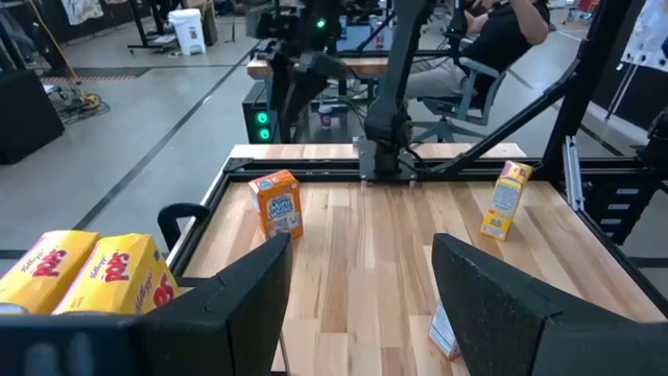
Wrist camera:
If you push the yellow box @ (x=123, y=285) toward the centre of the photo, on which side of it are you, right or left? left
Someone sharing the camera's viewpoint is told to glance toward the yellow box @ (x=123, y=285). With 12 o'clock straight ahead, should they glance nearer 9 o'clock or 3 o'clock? 9 o'clock
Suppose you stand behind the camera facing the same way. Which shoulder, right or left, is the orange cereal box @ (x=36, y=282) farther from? right
